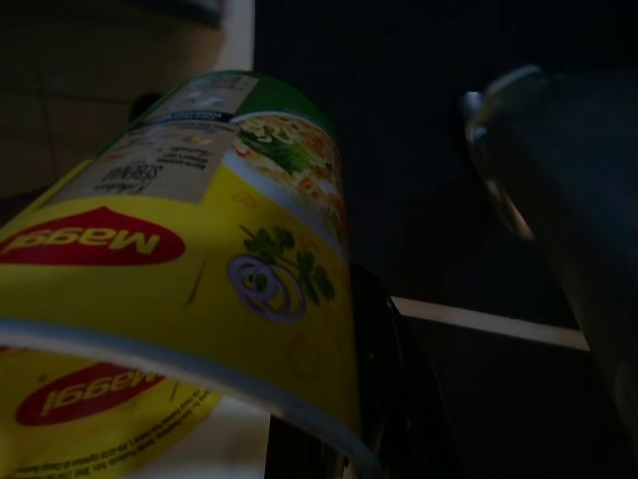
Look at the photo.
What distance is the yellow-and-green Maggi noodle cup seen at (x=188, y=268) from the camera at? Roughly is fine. Looks like 0.06m.
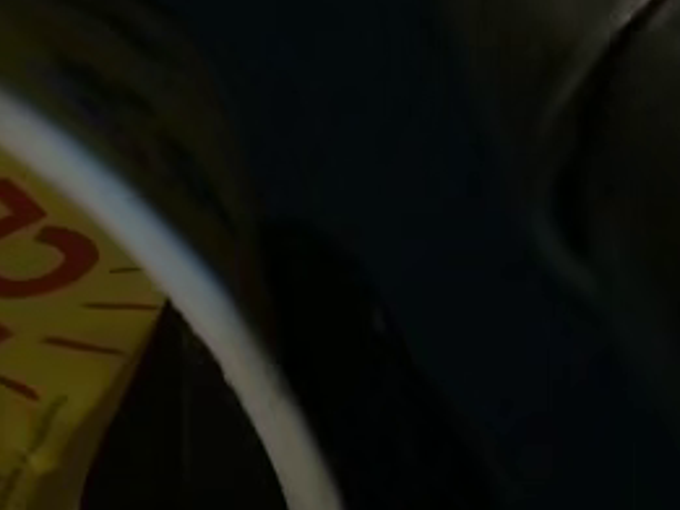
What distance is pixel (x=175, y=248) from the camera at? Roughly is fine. Looks like 0.07m.
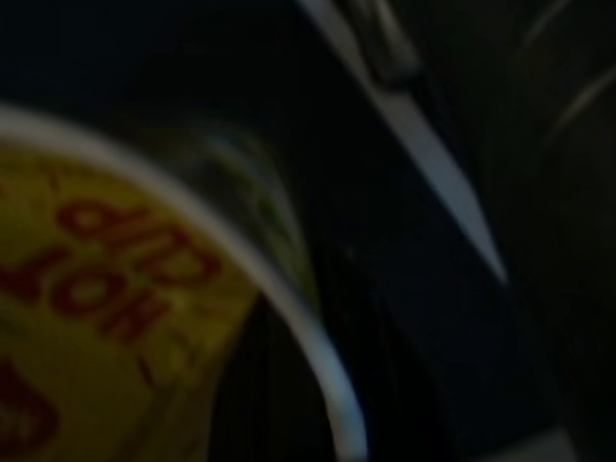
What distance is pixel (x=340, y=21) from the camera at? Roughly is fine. Looks like 0.56m.
